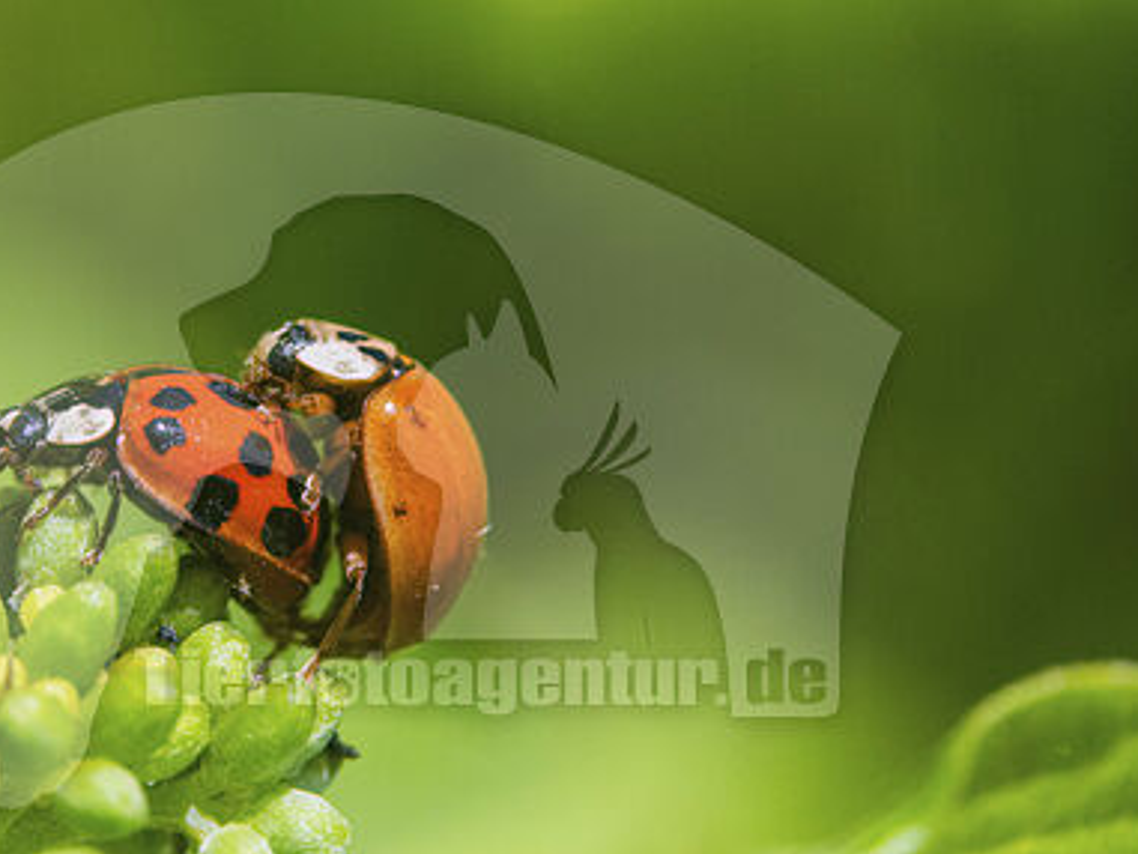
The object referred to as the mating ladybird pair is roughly 11 millimetres long.
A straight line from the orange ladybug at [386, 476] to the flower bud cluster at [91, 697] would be 10 millimetres long.
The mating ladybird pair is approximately 6 millimetres in width.
